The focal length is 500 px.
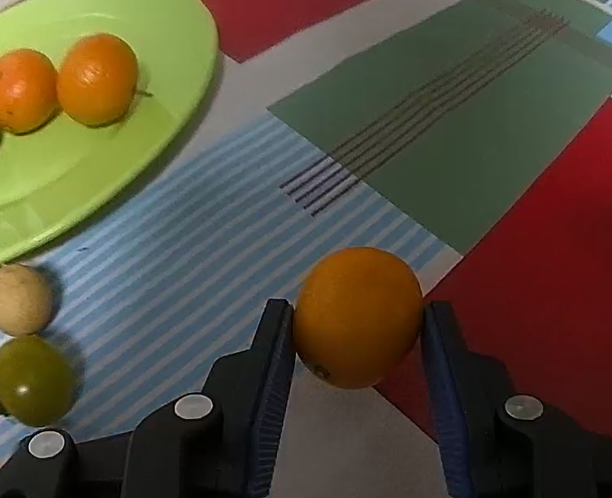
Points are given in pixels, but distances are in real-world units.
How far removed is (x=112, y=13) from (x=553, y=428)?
29.5 cm

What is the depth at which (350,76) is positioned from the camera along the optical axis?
8.93 inches

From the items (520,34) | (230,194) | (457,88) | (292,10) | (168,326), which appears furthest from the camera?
(292,10)

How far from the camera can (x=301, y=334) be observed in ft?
0.368

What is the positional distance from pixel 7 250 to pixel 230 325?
86 millimetres

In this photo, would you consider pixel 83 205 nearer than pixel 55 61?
Yes

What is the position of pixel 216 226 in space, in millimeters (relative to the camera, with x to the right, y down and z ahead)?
(-33, -8, 182)

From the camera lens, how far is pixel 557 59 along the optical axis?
229 mm

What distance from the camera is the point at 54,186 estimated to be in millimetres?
186

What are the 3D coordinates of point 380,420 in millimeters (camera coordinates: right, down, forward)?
(21, 50, 139)

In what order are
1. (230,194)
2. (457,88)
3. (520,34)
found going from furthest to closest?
1. (520,34)
2. (457,88)
3. (230,194)

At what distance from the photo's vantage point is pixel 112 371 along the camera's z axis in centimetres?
15.2

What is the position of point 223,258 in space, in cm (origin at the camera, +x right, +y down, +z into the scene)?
(-2.9, 0.4, 17.4)

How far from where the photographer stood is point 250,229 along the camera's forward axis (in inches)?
7.11

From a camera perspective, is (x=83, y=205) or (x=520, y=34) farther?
(x=520, y=34)

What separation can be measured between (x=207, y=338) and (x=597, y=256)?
140mm

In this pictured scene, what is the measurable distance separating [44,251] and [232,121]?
99 mm

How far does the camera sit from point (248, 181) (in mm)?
194

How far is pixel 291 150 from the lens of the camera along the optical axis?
0.202 m

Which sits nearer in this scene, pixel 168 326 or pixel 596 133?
pixel 168 326

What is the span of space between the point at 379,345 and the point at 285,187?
0.096 metres

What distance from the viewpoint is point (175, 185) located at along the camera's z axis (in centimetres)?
19.5

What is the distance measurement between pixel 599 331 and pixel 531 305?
26mm
